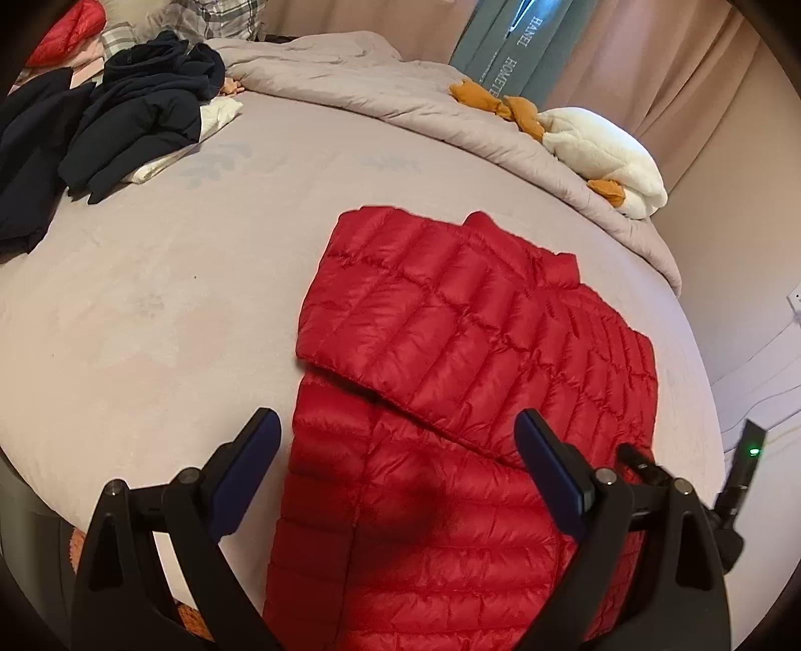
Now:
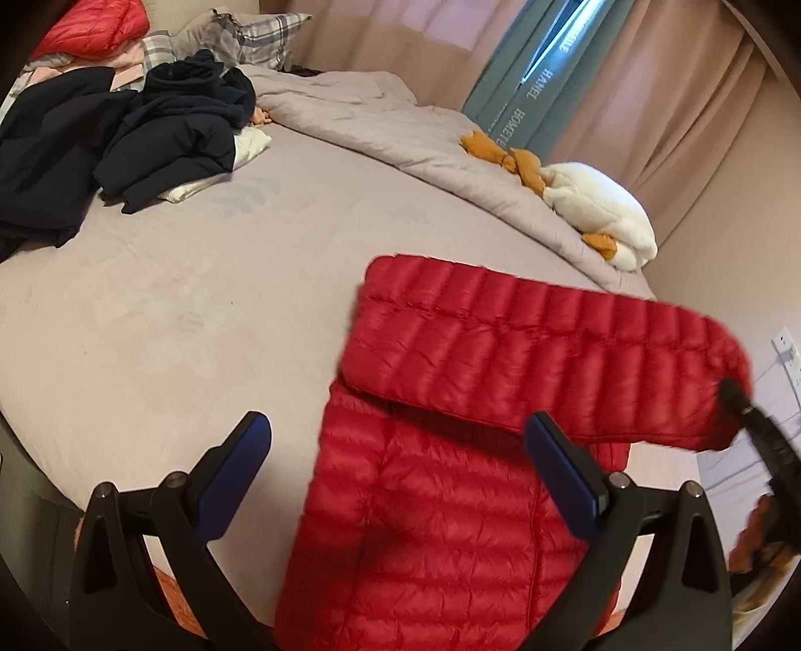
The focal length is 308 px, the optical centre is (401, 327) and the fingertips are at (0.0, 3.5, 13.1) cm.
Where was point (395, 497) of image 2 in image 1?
[386, 492]
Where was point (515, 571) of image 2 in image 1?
[534, 569]
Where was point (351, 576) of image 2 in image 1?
[340, 588]
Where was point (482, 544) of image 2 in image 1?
[495, 541]
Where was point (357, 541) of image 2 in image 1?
[345, 548]
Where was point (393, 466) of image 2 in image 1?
[382, 455]
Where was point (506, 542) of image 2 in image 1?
[524, 536]
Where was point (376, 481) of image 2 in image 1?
[362, 475]
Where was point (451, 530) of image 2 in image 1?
[457, 528]
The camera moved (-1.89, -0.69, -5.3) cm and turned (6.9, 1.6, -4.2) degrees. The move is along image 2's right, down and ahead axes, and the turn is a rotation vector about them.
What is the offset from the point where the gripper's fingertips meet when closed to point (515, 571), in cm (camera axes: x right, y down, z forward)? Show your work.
Match in image 1: (534, 569)
Lens distortion: noticeable, but triangulation still works here
Corrected for the turn = (534, 569) rotated by (-6.9, -1.6, 4.2) degrees = (517, 642)
Shift in y = 642 - 571 = 71 px
Pixels from centre = 642 - 327 = 315 px
Depth = (focal length * move down - pixels from centre * move ahead) / shift = (308 * (-0.69) - 315 * (-5.3)) / 71 = (-212.52 - (-1669.5)) / 71 = 1456.98 / 71 = 20.5 cm
Right of the camera: about 10.7 cm
Down from the camera: about 22.8 cm
Offset = (right, down, depth) - fingertips = (10.7, 22.8, 20.5) - (0.0, 3.5, 13.1) = (10.7, 19.3, 7.4) cm
Would the fingertips close on that exact spot? no
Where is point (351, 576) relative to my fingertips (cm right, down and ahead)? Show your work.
Match in image 1: (340, 588)
Lens distortion: too large to triangulate
Estimated depth: about 17.1 cm
Right of the camera: about -3.7 cm
Down from the camera: about 18.5 cm
Offset = (right, down, depth) - fingertips = (-3.7, 18.5, 17.1) - (0.0, 3.5, 13.1) = (-3.7, 15.0, 4.0) cm
Would the fingertips close on that exact spot? no
